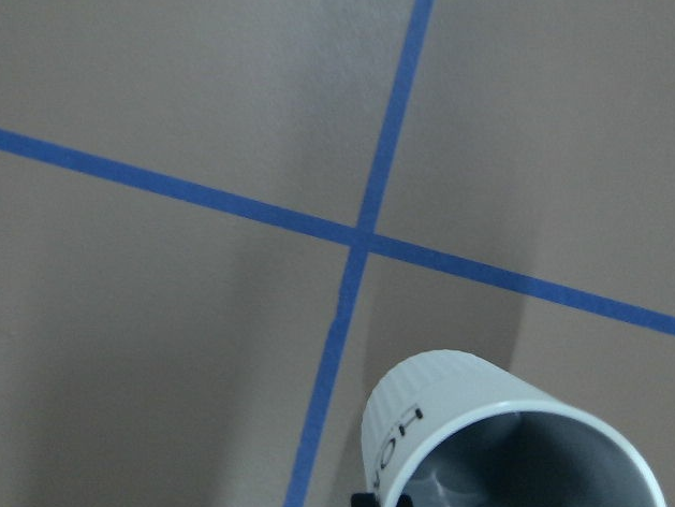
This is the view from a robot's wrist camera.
**Question:** How far back from the lens is the point at 372,175, in centimeters?
**Answer:** About 26.0 cm

**Question:** Find the depth of the point at 457,202. (in centimeters)
**Answer:** About 26.4 cm

**Question:** In this picture, how far from the camera is the point at 41,89, in centimeters?
**Answer:** About 24.4 cm

**Question:** Of the point at 600,431 and the point at 478,189, which lies nearer to the camera?
**Answer:** The point at 600,431

**Question:** How far from the point at 478,189 is the point at 372,175, in centimeters?
**Answer:** About 5.7 cm

**Question:** The point at 289,298 closer than 20 cm to the lens? Reply YES or NO.
**Answer:** NO

